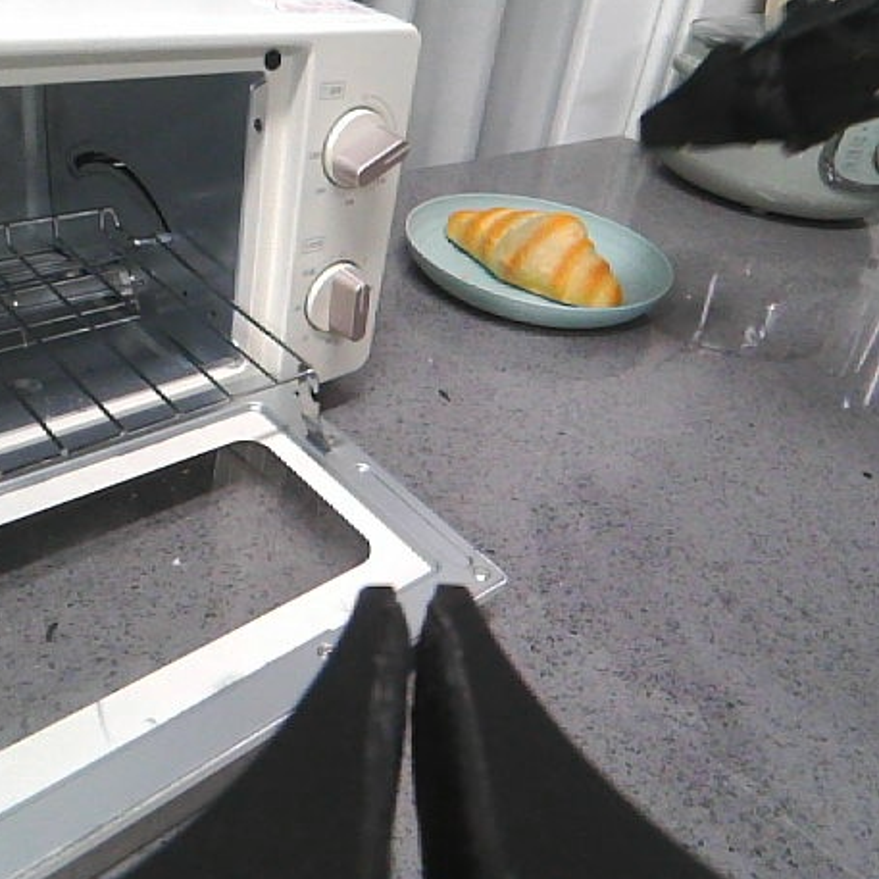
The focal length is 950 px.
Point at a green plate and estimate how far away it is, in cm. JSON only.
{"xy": [641, 268], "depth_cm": 71.3}
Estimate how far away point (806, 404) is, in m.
0.595
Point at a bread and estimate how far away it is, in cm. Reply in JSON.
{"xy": [539, 251], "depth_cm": 66.3}
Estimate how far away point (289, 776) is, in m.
0.073
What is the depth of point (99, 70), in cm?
32.0
